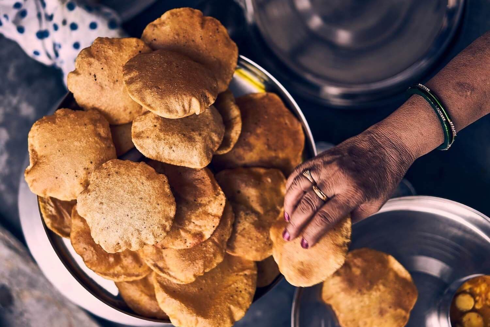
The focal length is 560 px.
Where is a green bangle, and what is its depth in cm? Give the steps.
Position in the image: (438, 112)
Endpoints: (419, 84), (453, 141)
Size in the image = √((453 - 419)² + (141 - 84)²) = 66 px
Real size ≈ 7.8 cm
Distance from the camera = focal length · real size / size in the image = 560 · 7.8 / 66 = 66.2 cm
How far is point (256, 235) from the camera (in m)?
0.662
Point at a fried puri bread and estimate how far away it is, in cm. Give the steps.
Position in the image: (127, 206)
Endpoints: (79, 196), (174, 215)
Size in the image = √((174 - 79)² + (215 - 196)²) = 97 px
Real size ≈ 10.5 cm
Distance from the camera = focal length · real size / size in the image = 560 · 10.5 / 97 = 60.6 cm
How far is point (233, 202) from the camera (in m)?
0.672
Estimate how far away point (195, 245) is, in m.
0.635
